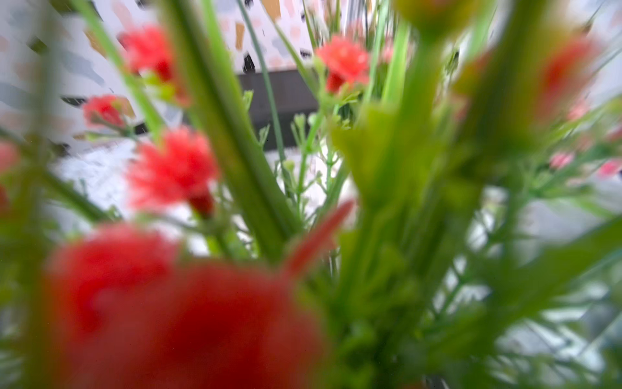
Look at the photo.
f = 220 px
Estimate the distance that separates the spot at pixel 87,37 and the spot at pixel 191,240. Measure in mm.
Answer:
517
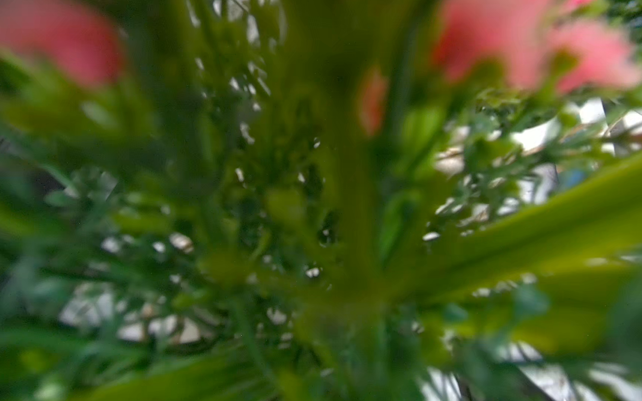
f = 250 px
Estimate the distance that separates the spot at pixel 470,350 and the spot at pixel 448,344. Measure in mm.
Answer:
11
